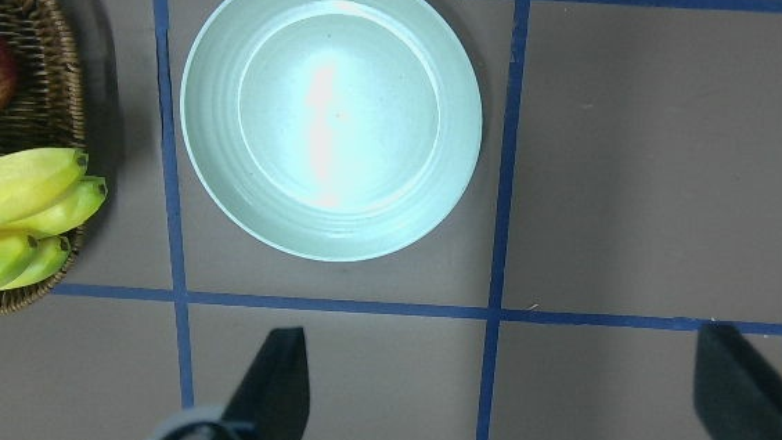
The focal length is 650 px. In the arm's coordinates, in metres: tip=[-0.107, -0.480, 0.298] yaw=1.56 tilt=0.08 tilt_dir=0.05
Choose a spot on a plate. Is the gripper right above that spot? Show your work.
Plate: pixel (334, 111)
Spot straight below the gripper: (478, 122)
Offset right in the picture ≈ -0.096 m
Offset up in the picture ≈ 0.007 m
Picture right, in the arm's axes = (cos(yaw), sin(yaw)) = (cos(1.56), sin(1.56)) = (0.011, 1.000)
Picture up, in the arm's axes = (-sin(yaw), cos(yaw)) = (-1.000, 0.011)
Move = offset right × picture right + offset up × picture up = -0.096 × (0.011, 1.000) + 0.007 × (-1.000, 0.011) = (-0.008, -0.096) m
New position = tip + move = (-0.107, -0.480) + (-0.008, -0.096) = (-0.115, -0.576) m
Length of the move = √((-0.008)² + (-0.096)²) = 0.096 m
Lined up (within 0.02 m)? 0.096 ≥ 0.02, so no
